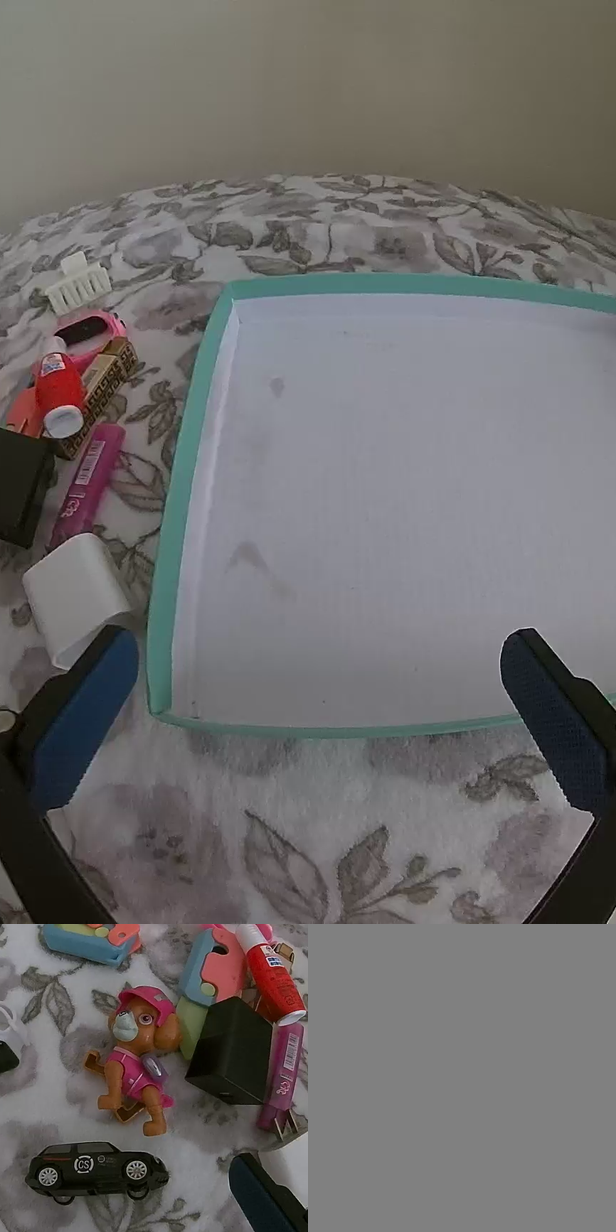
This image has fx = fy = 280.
1. What's the z-distance of the black toy car located at 96,1173 from the camera?
A: 0.131 m B: 0.060 m C: 0.027 m
A
2. In terms of depth, which comes first from the camera: point 200,957 or point 135,998?
A: point 135,998 B: point 200,957
A
3. Is point 47,1114 nearer than 0.39 m to the camera or not?
A: No B: Yes
B
4. Now determine: point 294,1213 or point 9,1102, which is farther from the camera?
A: point 294,1213 B: point 9,1102
B
5. How much is the distance from the black toy car located at 96,1173 to point 9,1102?
A: 0.415 m B: 0.137 m C: 0.239 m D: 0.079 m
D
6. Is point 106,931 less than 0.3 m from the camera?
A: Yes B: No
A
7. how far point 83,1086 from point 106,931
A: 0.057 m B: 0.224 m C: 0.113 m D: 0.443 m
C
